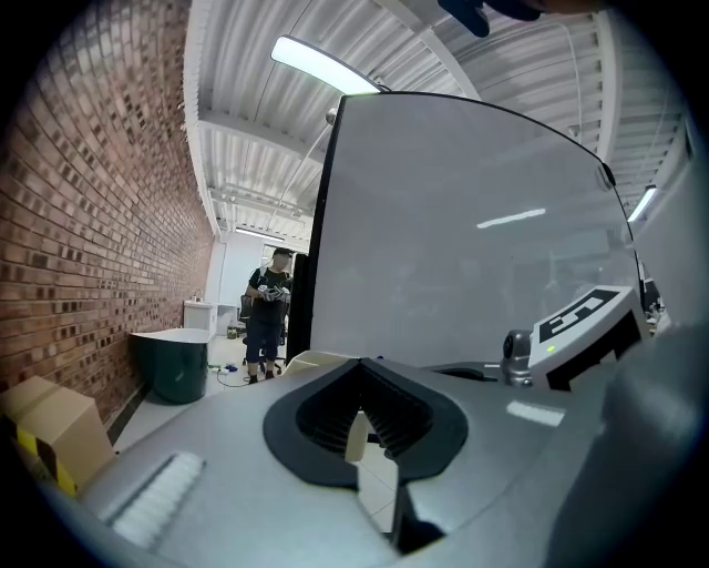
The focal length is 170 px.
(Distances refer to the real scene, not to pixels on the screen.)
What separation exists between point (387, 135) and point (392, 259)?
31.4 centimetres

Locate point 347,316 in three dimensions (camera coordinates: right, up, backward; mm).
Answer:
(-13, -59, -272)

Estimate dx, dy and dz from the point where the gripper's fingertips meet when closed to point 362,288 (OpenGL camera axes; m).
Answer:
(0.005, 0.041, -0.166)

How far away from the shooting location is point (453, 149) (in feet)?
0.953

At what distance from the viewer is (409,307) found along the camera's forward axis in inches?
10.21

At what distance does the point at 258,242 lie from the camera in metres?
3.655

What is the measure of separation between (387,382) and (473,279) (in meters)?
0.258

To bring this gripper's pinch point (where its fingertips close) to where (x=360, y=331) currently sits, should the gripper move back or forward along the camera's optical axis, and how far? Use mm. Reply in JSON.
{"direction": "forward", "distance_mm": 156}

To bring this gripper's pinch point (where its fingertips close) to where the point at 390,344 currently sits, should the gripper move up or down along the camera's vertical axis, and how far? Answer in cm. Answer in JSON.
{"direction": "down", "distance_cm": 4.8}

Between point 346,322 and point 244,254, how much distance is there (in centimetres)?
415.6

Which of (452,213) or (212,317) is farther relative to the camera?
(212,317)

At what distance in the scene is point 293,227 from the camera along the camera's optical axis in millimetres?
3555

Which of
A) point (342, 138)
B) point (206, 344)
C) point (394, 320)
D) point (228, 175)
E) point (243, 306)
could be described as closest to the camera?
point (394, 320)

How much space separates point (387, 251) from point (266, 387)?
25.6 cm

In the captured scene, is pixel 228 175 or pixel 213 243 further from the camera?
pixel 213 243

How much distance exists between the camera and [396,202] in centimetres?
29.1

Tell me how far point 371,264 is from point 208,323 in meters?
3.012

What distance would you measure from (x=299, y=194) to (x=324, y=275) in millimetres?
3079

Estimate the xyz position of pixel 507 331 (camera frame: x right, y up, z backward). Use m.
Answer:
(0.264, -0.086, -0.224)

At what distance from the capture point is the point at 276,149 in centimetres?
156.0

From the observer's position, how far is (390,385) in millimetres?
74

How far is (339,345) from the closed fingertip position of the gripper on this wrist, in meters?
0.169

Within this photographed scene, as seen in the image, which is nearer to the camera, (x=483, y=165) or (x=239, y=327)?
(x=483, y=165)

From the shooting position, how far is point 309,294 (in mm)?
283

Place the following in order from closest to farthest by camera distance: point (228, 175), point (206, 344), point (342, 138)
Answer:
point (342, 138)
point (206, 344)
point (228, 175)

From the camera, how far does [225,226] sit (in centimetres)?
327.2

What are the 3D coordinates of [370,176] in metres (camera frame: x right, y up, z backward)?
(0.031, 0.213, -0.308)
